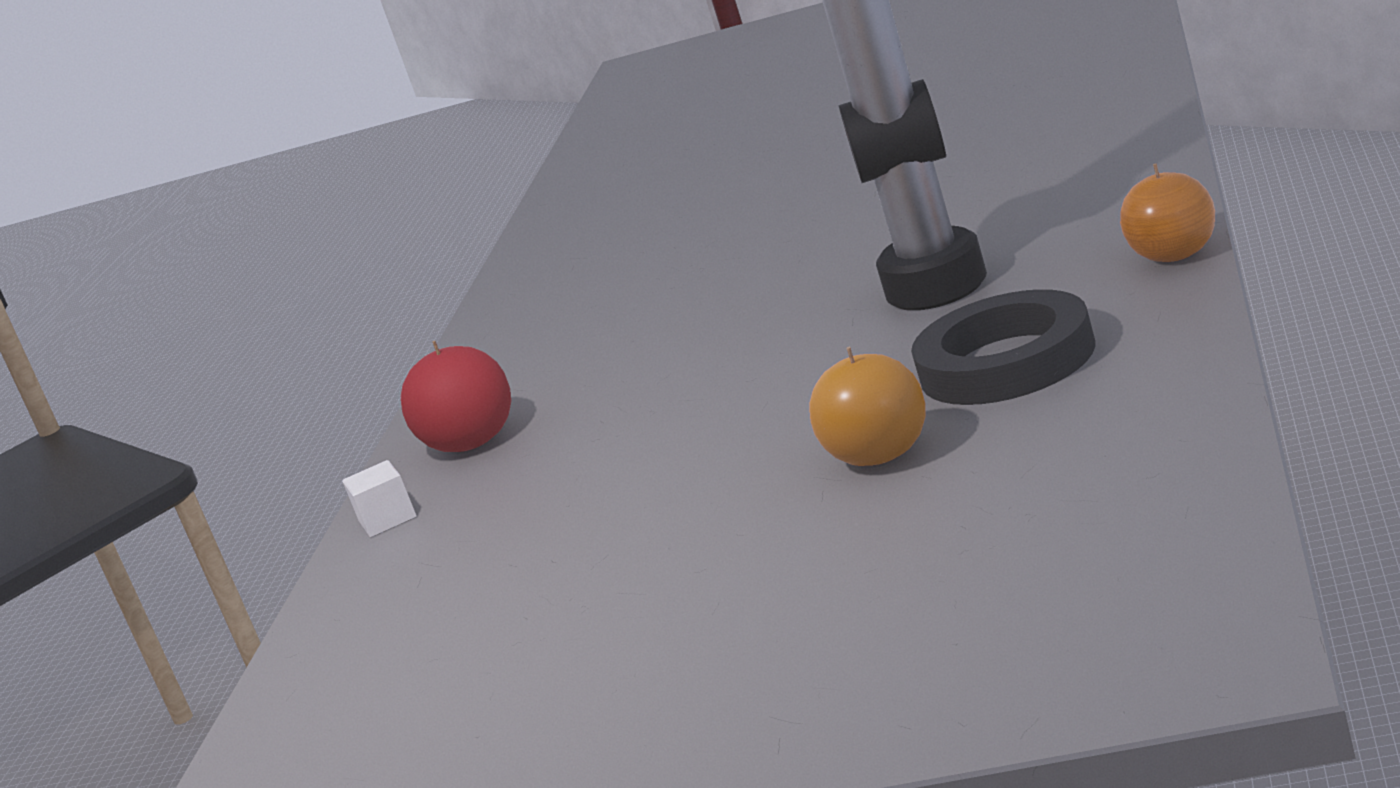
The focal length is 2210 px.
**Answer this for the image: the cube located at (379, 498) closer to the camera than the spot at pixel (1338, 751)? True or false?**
false

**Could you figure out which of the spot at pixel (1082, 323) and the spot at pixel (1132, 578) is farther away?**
spot at pixel (1082, 323)

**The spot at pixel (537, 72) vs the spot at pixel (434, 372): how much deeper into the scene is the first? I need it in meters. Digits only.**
4.08

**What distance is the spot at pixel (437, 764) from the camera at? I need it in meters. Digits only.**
1.18

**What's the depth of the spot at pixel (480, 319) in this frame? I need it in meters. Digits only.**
1.83

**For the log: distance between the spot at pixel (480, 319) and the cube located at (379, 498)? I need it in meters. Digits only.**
0.37

